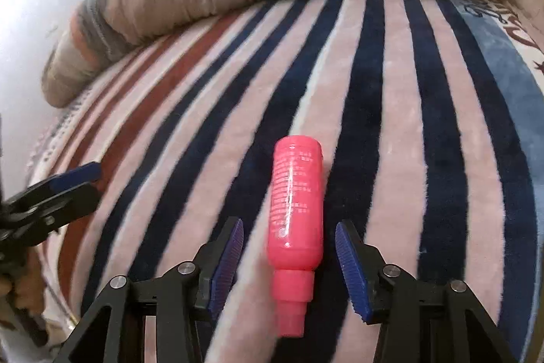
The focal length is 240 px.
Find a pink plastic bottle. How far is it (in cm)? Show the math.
Position in the image: (296, 210)
Edges: (267, 236), (323, 236)
Apparent span = 323 − 267 = 56 px
Actual span ≈ 3.0 cm
Depth = focal length × actual span / apparent span = 240 × 3.0 / 56 = 12.9 cm
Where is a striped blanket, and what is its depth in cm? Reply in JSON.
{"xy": [402, 94], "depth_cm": 18.3}
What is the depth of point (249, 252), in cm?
14.6
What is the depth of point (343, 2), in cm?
33.7
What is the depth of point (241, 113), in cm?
22.4
